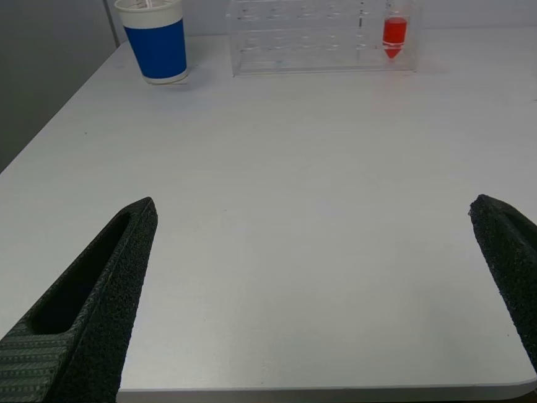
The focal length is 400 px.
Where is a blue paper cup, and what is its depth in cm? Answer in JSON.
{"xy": [157, 59], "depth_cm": 49.2}
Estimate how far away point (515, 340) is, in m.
0.228
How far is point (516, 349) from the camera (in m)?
0.224
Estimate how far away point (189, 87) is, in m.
0.503
